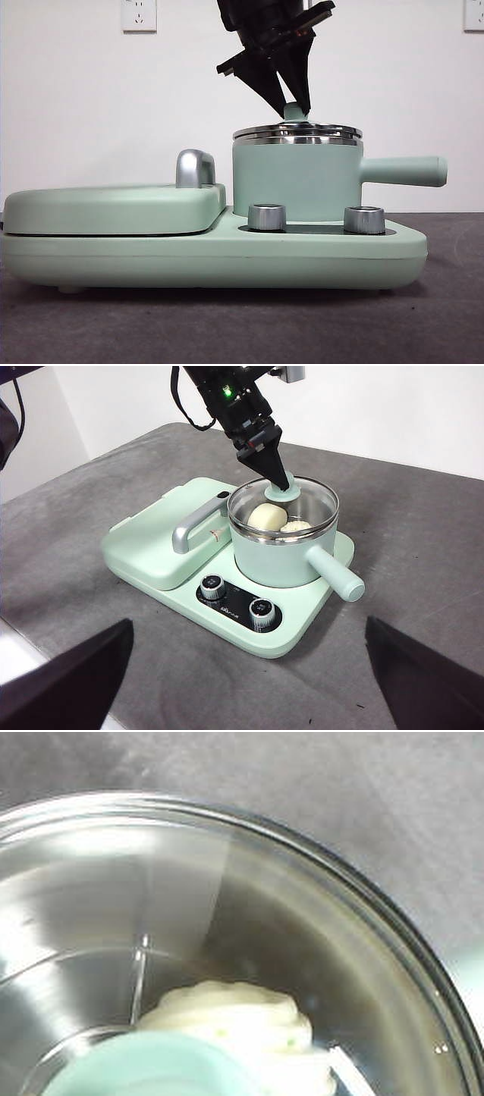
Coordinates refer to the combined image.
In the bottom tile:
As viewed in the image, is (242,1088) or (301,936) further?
(301,936)

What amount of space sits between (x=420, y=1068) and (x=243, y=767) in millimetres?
192

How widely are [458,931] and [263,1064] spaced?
0.185 meters

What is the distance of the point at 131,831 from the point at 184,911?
0.086ft

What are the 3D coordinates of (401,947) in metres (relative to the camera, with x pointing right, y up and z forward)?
(0.036, -0.008, 0.174)

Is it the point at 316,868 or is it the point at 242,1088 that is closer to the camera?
the point at 242,1088

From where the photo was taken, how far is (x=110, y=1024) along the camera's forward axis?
198 millimetres

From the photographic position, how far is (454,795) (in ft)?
1.176

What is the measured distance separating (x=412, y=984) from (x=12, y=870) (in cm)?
9.3

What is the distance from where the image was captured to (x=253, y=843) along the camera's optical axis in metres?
0.175

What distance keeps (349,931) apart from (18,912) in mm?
77

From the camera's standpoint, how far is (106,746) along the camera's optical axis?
321 millimetres

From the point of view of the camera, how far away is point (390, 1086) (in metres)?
0.182

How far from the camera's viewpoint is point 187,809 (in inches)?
6.69

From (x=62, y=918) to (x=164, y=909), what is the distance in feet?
0.083

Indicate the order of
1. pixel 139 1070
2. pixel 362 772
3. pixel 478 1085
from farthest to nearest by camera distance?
1. pixel 362 772
2. pixel 478 1085
3. pixel 139 1070

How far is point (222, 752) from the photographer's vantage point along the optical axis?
33.4 centimetres

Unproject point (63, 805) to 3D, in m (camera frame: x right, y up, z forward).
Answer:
(-0.038, 0.023, 0.162)

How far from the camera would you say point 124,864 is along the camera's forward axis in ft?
0.571

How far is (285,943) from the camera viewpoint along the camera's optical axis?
7.36 inches

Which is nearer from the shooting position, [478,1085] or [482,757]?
[478,1085]

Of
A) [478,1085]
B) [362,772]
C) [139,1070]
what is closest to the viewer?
[139,1070]

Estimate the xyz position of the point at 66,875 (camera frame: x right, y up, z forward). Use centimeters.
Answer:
(-4.0, 0.9, 17.0)
